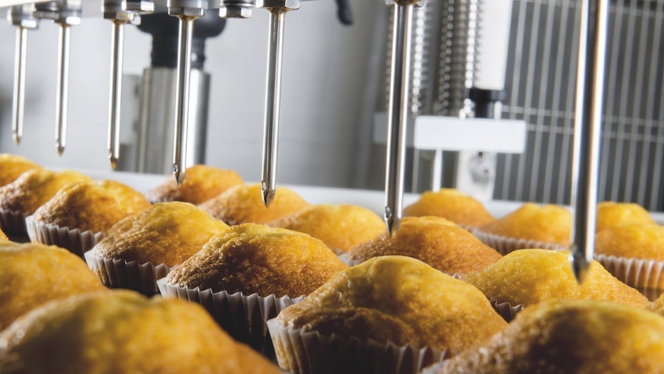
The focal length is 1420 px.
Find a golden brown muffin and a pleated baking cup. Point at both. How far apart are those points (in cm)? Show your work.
Golden brown muffin: at (116, 349), depth ≈ 31.2 cm
Pleated baking cup: at (350, 359), depth ≈ 41.1 cm
Difference in the image plane ≈ 5.8 cm
Depth difference = 41.1 − 31.2 = 9.9 cm
Straight-line distance = √(difference in the image plane² + depth difference²) = √(5.8² + 9.9²) = 11.5 cm
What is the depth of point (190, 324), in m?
0.325
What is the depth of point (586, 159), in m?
0.333
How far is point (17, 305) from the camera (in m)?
0.371
